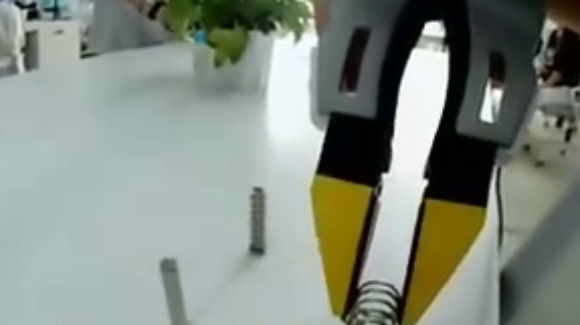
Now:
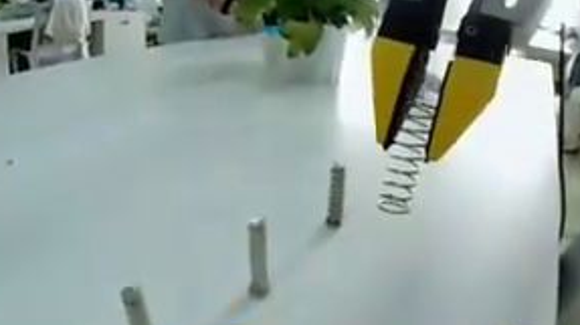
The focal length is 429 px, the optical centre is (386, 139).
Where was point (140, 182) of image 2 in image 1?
[62, 212]
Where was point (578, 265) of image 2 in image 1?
[521, 278]
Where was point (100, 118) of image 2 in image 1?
[25, 140]
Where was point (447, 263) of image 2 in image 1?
hidden
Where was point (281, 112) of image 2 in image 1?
[207, 125]
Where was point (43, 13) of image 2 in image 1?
out of view
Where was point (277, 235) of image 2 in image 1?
[199, 266]
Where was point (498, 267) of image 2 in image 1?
hidden
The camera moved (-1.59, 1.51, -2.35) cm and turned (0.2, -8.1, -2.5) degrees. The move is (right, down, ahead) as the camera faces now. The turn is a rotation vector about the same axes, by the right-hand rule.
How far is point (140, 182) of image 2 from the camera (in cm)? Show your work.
Same point in image 1: (62, 212)
Lens distortion: too large to triangulate
Depth by eye ≈ 39.6 cm
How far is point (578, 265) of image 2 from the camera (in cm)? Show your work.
Same point in image 1: (521, 278)
Lens distortion: too large to triangulate
Depth by eye ≈ 33.1 cm
